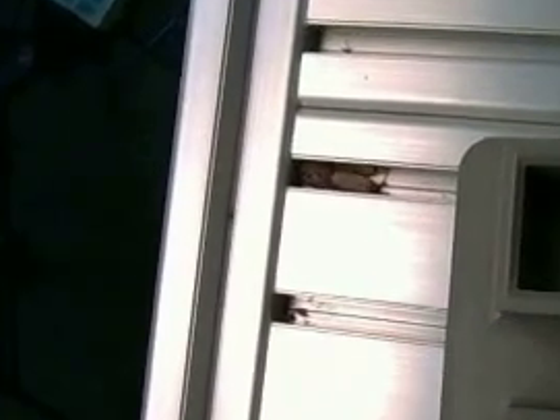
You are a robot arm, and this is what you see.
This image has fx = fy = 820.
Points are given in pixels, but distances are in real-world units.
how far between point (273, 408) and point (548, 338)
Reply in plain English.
My estimate is 7.8 centimeters.
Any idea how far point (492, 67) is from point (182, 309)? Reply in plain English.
That's roughly 10.7 centimeters.
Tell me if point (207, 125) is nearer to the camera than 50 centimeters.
Yes.
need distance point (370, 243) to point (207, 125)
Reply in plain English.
The distance is about 5.5 centimeters.
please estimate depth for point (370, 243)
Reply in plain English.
I'd estimate 22.3 centimeters.
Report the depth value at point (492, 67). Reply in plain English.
Point (492, 67) sits about 22.3 centimeters away.
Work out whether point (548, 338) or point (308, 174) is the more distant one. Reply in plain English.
Point (308, 174) is farther.
